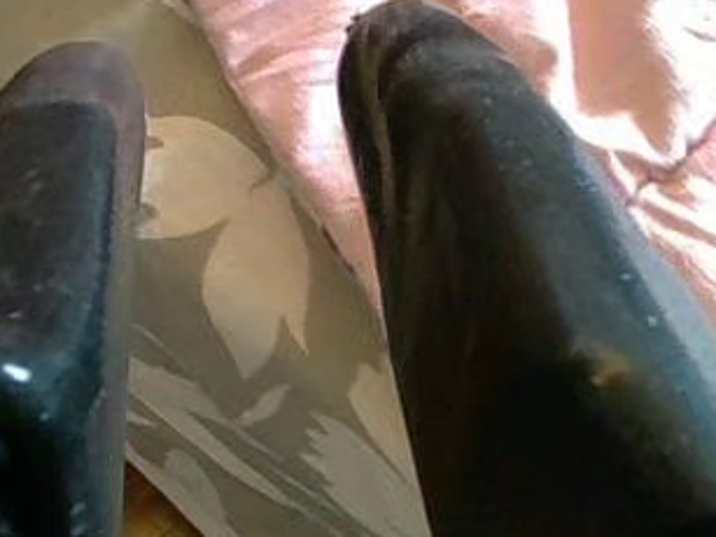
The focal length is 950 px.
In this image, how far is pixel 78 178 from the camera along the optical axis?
65 mm

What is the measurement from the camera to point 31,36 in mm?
247

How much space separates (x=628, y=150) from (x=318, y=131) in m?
0.064

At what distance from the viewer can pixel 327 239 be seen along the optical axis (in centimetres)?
20.7

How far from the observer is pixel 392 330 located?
0.297 feet

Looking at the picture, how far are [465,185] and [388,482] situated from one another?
0.163 metres

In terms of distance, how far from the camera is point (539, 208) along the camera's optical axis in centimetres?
6.7

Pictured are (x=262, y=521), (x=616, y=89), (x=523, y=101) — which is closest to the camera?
(x=523, y=101)

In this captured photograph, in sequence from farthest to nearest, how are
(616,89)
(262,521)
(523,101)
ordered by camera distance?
(262,521) → (616,89) → (523,101)

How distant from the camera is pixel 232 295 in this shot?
229 millimetres

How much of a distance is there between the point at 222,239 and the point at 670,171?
0.103 meters

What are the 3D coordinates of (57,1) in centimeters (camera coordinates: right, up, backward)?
(-8.2, 7.3, -24.2)

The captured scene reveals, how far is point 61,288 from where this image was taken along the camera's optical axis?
2.54 inches

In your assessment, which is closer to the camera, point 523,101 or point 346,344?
point 523,101

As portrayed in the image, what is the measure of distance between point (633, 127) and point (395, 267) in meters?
0.111

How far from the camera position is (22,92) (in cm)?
7.5

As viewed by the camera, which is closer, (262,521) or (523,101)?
(523,101)

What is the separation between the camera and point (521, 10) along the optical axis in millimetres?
194

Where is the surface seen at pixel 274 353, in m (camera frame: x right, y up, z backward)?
(-0.021, -0.021, -0.229)

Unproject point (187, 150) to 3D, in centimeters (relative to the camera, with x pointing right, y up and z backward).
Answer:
(-4.3, 2.9, -22.8)

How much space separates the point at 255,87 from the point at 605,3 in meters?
0.078

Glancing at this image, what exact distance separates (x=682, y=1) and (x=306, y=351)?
0.360ft
